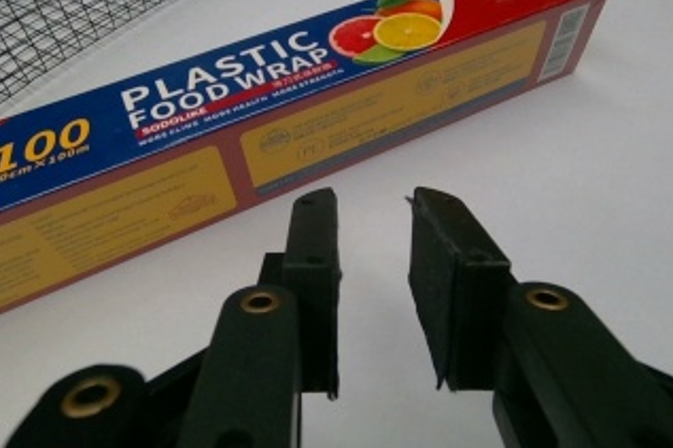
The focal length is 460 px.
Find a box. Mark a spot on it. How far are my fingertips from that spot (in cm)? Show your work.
Where the fingertips would meet: at (371, 219), depth ≈ 11.2 cm
Box: at (26, 200), depth ≈ 15.8 cm
Ahead = object depth − fingertip depth = 15.8 − 11.2 = 4.6 cm
Right of the fingertips ≈ -11.5 cm
Down from the fingertips ≈ -0.4 cm
Straight-line distance = √(ahead² + right² + down²) = √(4.6² + (-11.5)² + (-0.4)²) = 12.4 cm
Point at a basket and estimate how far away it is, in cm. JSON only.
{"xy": [3, 5], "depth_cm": 34.7}
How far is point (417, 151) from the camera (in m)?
0.239
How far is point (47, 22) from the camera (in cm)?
32.7
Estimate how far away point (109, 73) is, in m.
0.288
